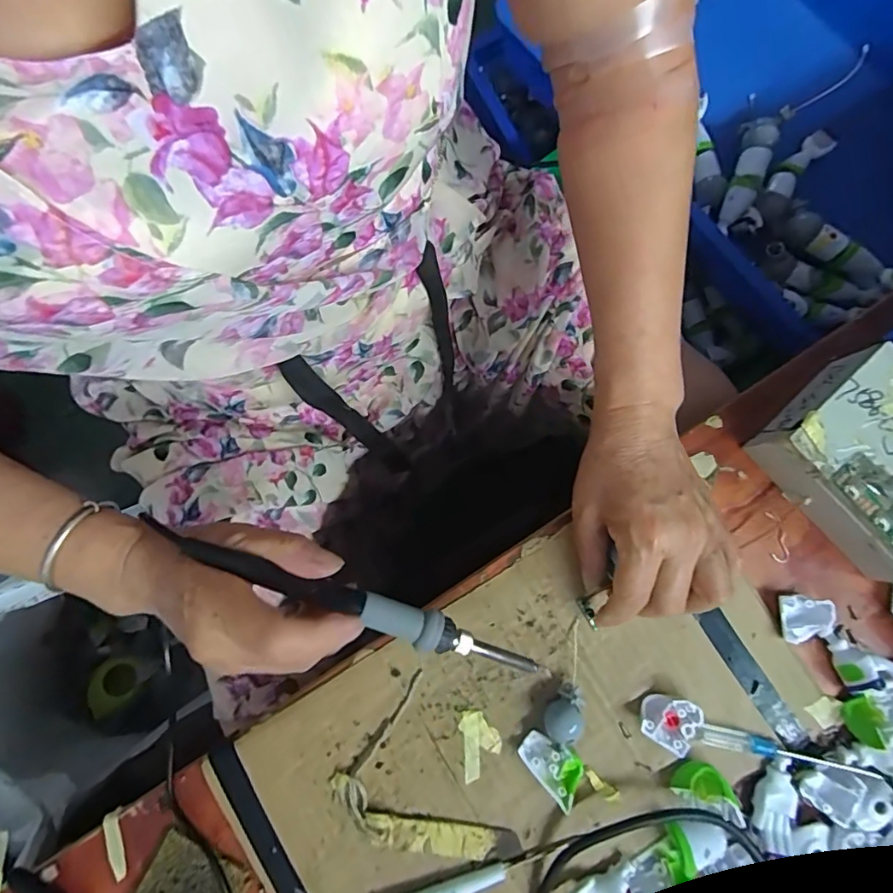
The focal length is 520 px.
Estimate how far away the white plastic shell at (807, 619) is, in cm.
34.1
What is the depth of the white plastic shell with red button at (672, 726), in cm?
32.9
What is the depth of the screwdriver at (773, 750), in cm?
32.4
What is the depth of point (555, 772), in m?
0.316
